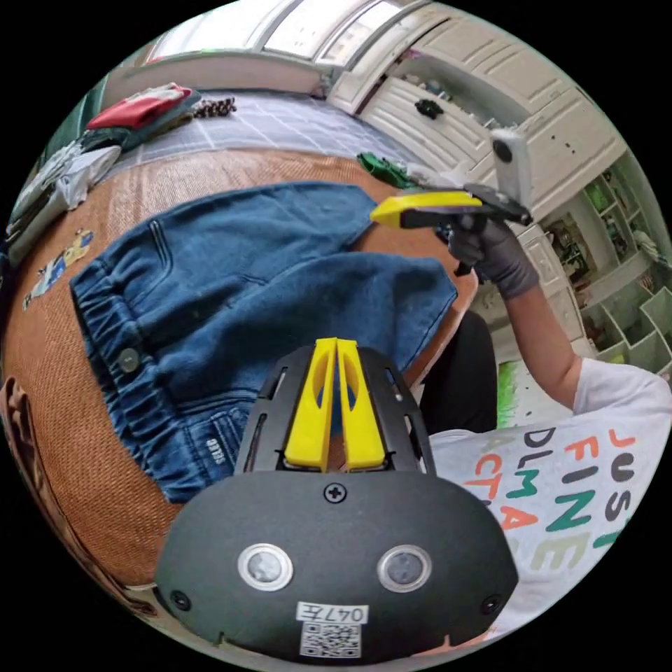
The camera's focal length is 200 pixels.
- sensor-to-point (178, 423) distance (inches): 5.1
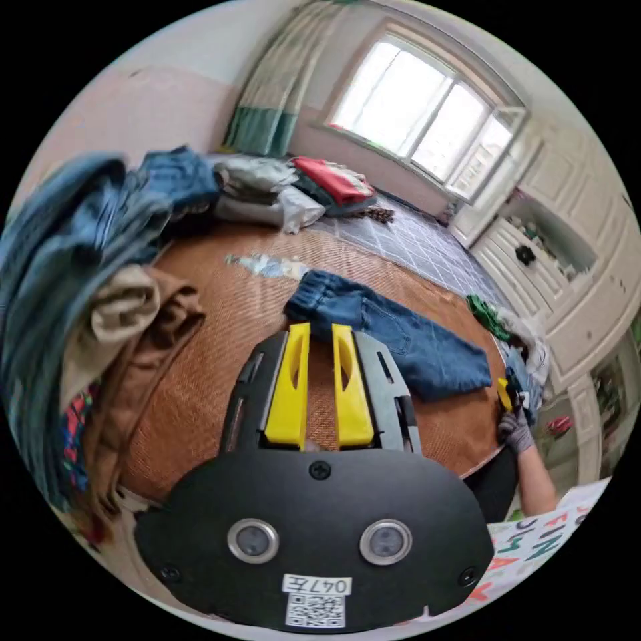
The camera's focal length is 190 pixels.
- sensor-to-point (392, 261) distance (inches): 28.9
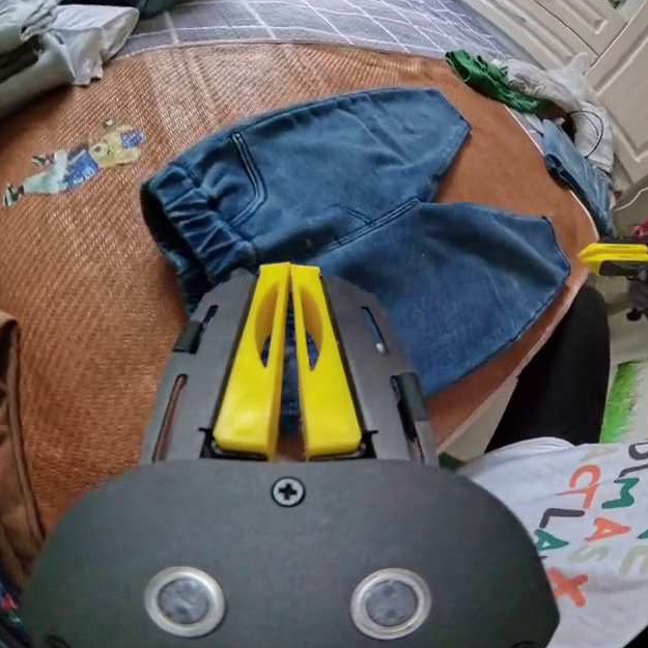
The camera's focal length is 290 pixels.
- sensor-to-point (328, 83) distance (inches): 16.8
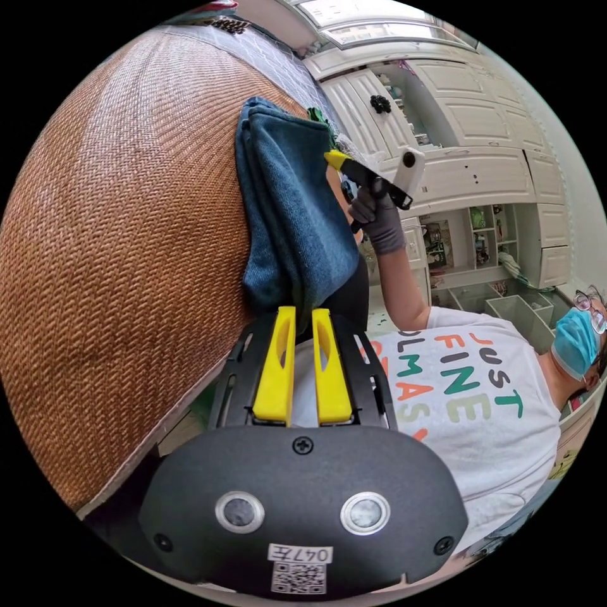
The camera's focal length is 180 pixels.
- sensor-to-point (209, 273) distance (inches): 5.6
